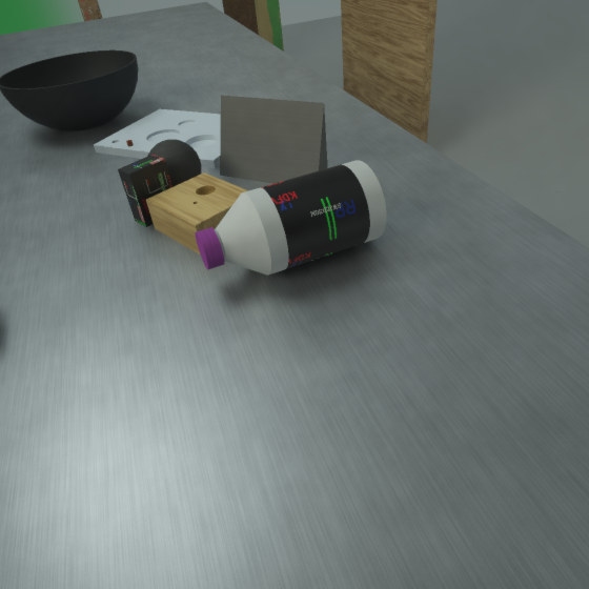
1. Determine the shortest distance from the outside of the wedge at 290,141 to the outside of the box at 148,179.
7.9 cm
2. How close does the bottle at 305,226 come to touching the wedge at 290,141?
7.1 cm
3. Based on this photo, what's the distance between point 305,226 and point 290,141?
17.7 cm
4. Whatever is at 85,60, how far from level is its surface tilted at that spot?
81°
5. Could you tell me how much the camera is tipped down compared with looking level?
38°
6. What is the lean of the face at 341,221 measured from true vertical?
15°
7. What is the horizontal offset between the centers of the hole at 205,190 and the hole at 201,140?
18.5 cm
